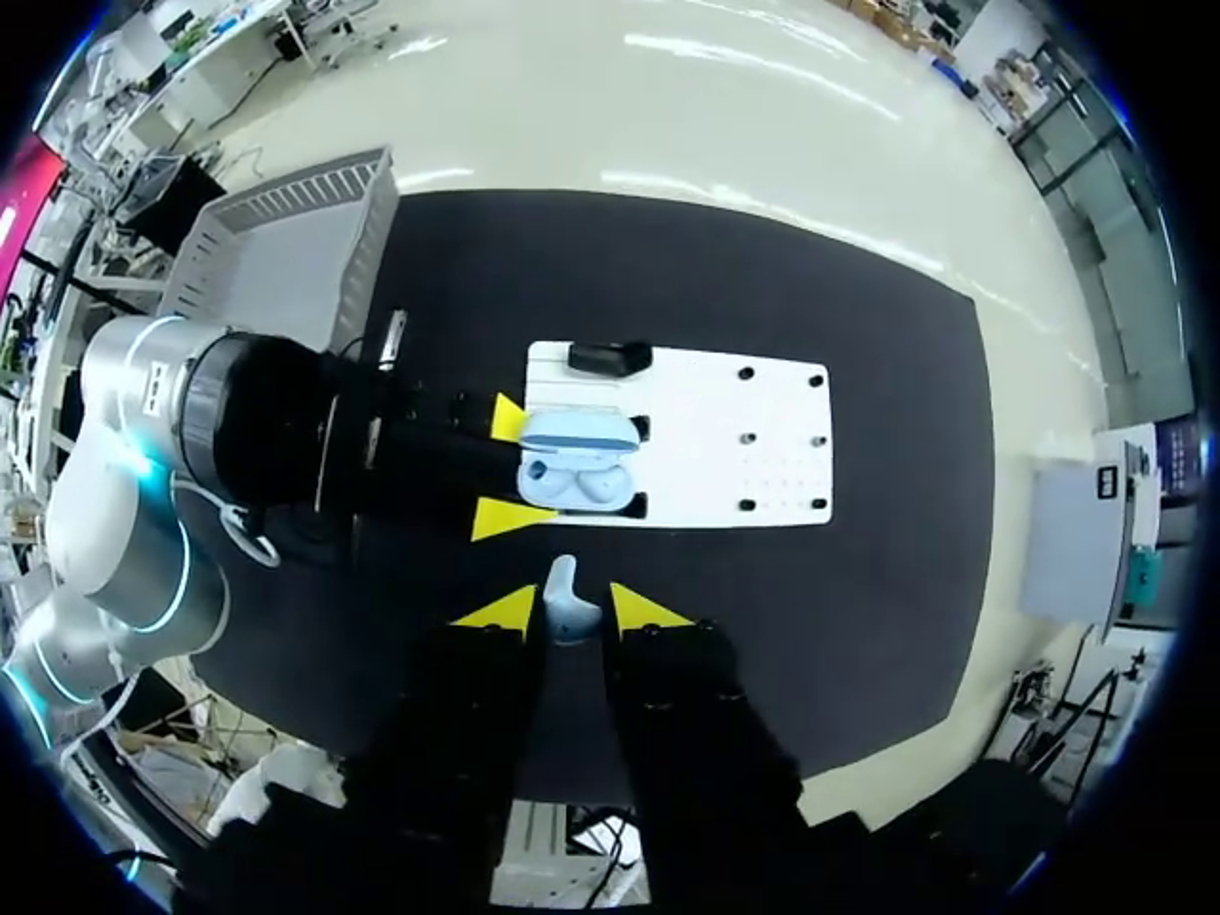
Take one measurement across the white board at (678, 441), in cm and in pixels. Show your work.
Actual span ≈ 15.6 cm
Edges: (676, 526), (682, 351)
Span in pixels = √((682 − 676)² + (526 − 351)²) = 175 px
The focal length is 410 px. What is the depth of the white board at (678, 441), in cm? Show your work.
Depth = focal length × actual span ÷ span in pixels = 410 × 15.6 ÷ 175 = 36.5 cm
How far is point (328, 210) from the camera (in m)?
0.369
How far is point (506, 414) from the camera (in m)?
0.176
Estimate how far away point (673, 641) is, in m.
0.088
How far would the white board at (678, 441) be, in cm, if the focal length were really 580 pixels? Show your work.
Depth = focal length × actual span ÷ span in pixels = 580 × 15.6 ÷ 175 = 51.7 cm
